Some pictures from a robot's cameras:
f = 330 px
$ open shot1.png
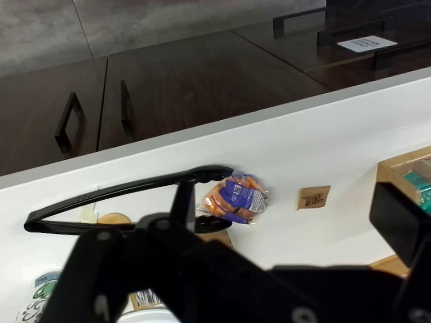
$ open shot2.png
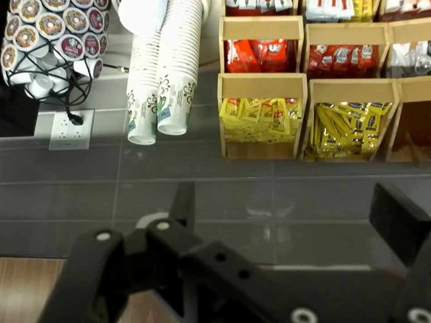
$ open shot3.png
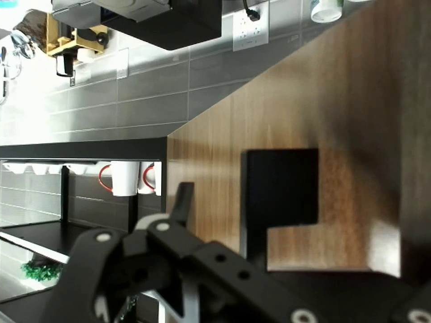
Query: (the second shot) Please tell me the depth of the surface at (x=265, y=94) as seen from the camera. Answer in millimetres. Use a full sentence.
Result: The depth at the surface at (x=265, y=94) is 607mm.
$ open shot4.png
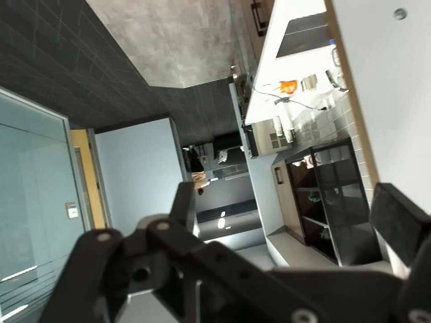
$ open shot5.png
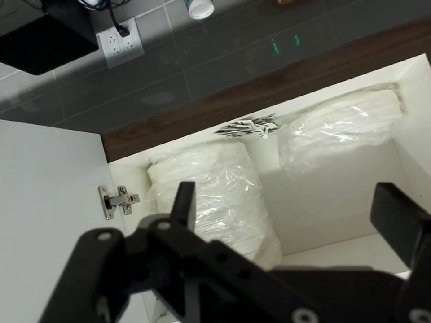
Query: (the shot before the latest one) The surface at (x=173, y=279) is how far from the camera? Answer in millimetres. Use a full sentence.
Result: Relative to the camera, the surface at (x=173, y=279) sits at a depth of 113mm.
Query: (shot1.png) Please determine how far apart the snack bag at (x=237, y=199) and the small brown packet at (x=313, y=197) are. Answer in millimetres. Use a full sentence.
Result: distance from the snack bag at (x=237, y=199) to the small brown packet at (x=313, y=197) is roughly 166mm
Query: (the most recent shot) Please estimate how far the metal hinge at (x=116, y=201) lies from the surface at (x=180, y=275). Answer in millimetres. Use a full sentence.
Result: The surface at (x=180, y=275) lies at a distance from the metal hinge at (x=116, y=201) of about 503mm.
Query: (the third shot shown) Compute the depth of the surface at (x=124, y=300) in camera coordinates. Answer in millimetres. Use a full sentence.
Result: From the lens, the surface at (x=124, y=300) is about 114mm away.
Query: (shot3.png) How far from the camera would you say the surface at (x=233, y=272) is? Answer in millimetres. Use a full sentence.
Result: The range from the camera to the surface at (x=233, y=272) is 86mm.
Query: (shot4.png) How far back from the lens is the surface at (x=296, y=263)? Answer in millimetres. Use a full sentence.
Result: From the lens, the surface at (x=296, y=263) is about 3041mm away.
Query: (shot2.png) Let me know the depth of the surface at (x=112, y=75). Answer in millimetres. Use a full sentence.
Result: The surface at (x=112, y=75) sits 957mm from the camera.
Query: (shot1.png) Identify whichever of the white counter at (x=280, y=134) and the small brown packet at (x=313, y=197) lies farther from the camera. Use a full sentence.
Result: Of the white counter at (x=280, y=134) and the small brown packet at (x=313, y=197), the one with the larger depth is the small brown packet.
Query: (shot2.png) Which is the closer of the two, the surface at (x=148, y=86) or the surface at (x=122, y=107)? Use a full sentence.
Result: Of the two, the surface at (x=148, y=86) and the surface at (x=122, y=107), the one nearest the camera is the surface at (x=148, y=86).
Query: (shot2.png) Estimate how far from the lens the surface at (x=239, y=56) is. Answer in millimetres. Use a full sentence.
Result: Seen from the camera, the surface at (x=239, y=56) lies at a depth of 683mm.
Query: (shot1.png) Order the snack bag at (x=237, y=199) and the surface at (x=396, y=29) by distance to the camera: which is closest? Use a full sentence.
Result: In the depth comparison of the snack bag at (x=237, y=199) and the surface at (x=396, y=29), the closer one is the snack bag at (x=237, y=199).
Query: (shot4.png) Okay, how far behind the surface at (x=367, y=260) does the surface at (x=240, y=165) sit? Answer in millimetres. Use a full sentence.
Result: Subtracting the depth of the surface at (x=367, y=260) from that of the surface at (x=240, y=165) gives 4986mm.
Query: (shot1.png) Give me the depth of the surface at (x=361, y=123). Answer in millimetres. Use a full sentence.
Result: The surface at (x=361, y=123) lies at roughly 532mm from the camera.
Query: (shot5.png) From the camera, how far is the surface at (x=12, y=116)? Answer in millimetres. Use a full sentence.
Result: Measured from the camera, the surface at (x=12, y=116) is 1057mm away.
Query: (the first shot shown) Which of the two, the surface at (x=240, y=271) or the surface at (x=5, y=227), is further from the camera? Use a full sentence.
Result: Of the surface at (x=240, y=271) and the surface at (x=5, y=227), the camera is farther from the surface at (x=5, y=227).
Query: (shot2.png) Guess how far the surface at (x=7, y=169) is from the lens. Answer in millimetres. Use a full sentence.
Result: Measured from the camera, the surface at (x=7, y=169) is 932mm away.
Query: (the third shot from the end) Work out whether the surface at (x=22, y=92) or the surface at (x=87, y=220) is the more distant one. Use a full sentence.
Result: Comparing the surface at (x=22, y=92) with the surface at (x=87, y=220), the object at greater depth is the surface at (x=22, y=92).
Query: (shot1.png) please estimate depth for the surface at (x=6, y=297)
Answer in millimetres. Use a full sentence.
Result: The surface at (x=6, y=297) sits 523mm from the camera.
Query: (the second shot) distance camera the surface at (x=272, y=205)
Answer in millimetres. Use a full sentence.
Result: The depth of the surface at (x=272, y=205) is 771mm.
